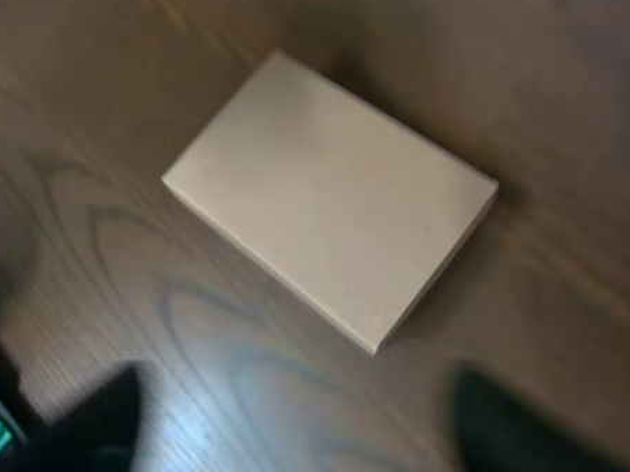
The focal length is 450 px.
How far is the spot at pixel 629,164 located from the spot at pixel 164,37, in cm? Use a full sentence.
Between the spot at pixel 629,164 and the spot at pixel 164,37, the distance is 47.9 cm.

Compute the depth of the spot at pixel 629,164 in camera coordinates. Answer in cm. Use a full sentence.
Measured from the camera, the spot at pixel 629,164 is 39.5 cm away.

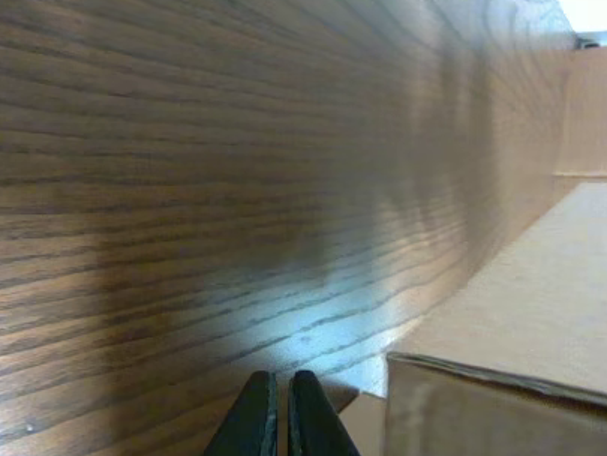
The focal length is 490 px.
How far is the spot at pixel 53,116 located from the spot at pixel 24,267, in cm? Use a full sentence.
Between the spot at pixel 53,116 and the spot at pixel 24,267, the distance is 3.8 cm.

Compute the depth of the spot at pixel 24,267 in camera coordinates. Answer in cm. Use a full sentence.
Measured from the camera, the spot at pixel 24,267 is 11.6 cm away.

